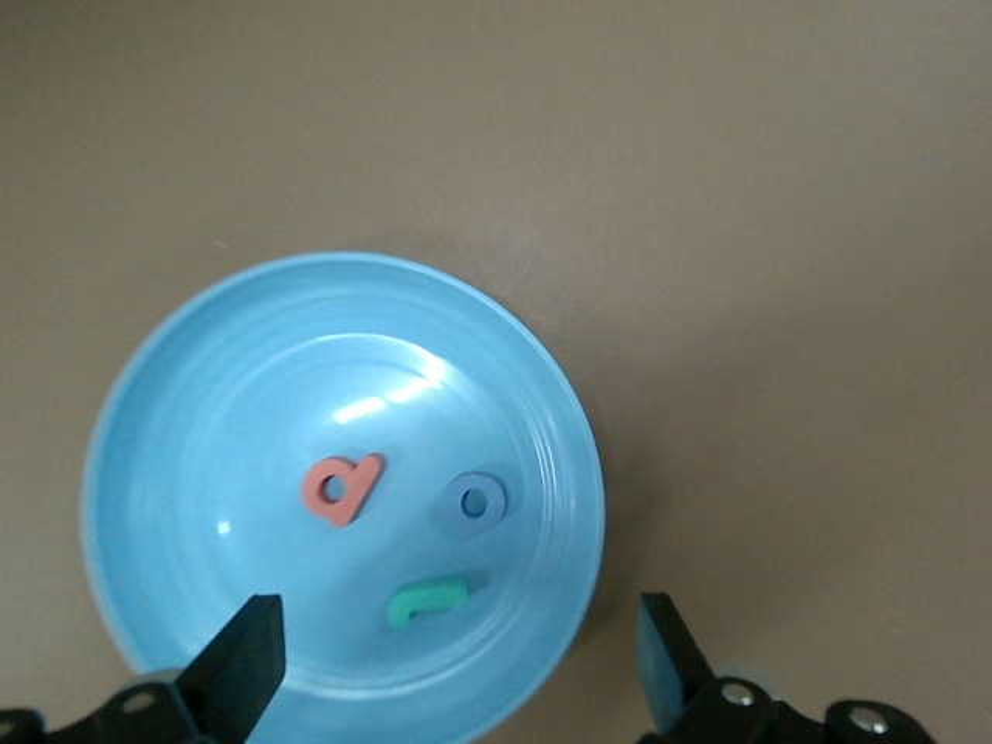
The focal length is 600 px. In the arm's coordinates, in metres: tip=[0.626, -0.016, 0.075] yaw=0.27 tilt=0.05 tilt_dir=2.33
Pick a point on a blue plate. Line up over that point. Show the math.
Blue plate: at (307, 360)
Spot straight below the gripper: (480, 523)
Gap right in the picture ≈ -0.070 m
Gap up in the picture ≈ 0.067 m
Picture right, in the arm's axes = (cos(yaw), sin(yaw)) = (cos(0.27), sin(0.27)) = (0.964, 0.267)
Picture up, in the arm's axes = (-sin(yaw), cos(yaw)) = (-0.267, 0.964)
Move = gap right * picture right + gap up * picture up = -0.070 * (0.964, 0.267) + 0.067 * (-0.267, 0.964) = (-0.085, 0.046) m
New position = tip + move = (0.626, -0.016) + (-0.085, 0.046) = (0.541, 0.030) m
Distance to move = sqrt((-0.085)^2 + 0.046^2) = 0.097 m
Lined up before moving (within 0.02 m)? 0.097 >= 0.02, so no
